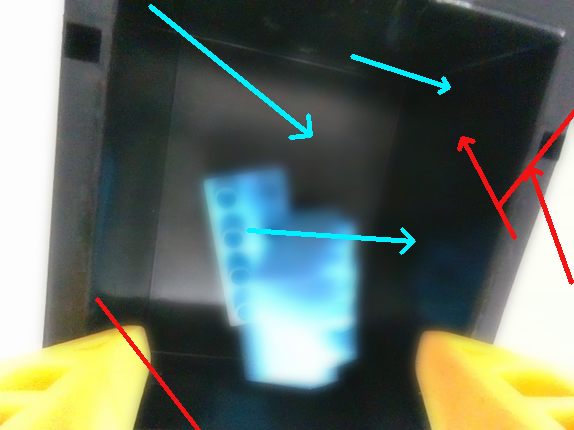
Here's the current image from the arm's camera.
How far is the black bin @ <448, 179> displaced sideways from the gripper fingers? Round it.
Should be 0.06 m right.
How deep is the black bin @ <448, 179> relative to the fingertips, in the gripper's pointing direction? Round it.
The black bin @ <448, 179>: 0.04 m.
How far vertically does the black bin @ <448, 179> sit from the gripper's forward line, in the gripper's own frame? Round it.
Around 0.03 m up, I think.
